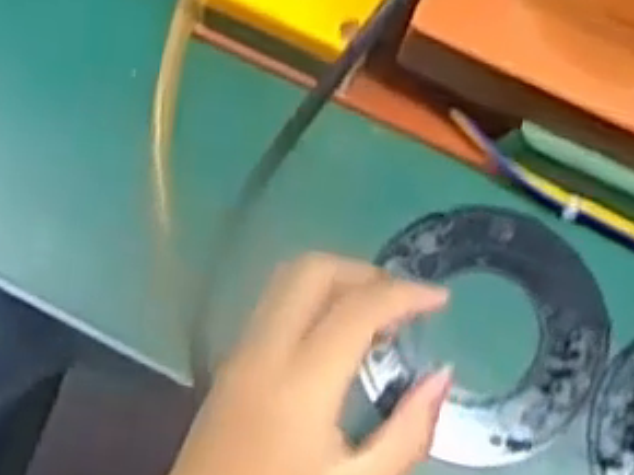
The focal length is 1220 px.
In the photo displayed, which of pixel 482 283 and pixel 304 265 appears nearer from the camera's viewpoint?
pixel 304 265

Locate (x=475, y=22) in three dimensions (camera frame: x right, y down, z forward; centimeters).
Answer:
(5.2, -7.1, 40.7)

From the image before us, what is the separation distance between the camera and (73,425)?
25.28 inches

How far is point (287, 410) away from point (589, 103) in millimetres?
141

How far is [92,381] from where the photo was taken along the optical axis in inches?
24.90

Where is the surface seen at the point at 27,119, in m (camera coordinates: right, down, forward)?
(-0.117, -0.048, 0.486)

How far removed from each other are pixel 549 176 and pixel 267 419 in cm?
14.8

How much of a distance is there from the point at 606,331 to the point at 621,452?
4.6cm

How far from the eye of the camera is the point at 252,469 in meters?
0.399

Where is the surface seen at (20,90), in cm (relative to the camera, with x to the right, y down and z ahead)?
(-11.9, -5.9, 48.6)

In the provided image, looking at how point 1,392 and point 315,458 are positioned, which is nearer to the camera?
point 315,458

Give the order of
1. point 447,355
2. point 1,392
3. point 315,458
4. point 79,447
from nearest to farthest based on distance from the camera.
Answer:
1. point 315,458
2. point 447,355
3. point 79,447
4. point 1,392

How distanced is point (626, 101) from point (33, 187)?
0.230 m

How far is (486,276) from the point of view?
481mm

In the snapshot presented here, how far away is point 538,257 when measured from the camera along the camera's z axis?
0.483m

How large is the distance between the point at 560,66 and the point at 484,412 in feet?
0.467

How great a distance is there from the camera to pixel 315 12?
0.433 m

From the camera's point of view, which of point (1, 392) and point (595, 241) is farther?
point (1, 392)

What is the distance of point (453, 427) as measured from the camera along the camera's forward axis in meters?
0.475

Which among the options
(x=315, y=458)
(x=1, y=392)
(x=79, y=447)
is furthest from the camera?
(x=1, y=392)

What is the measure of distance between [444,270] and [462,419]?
0.189 feet

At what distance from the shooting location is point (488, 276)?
481 millimetres

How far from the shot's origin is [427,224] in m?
0.482
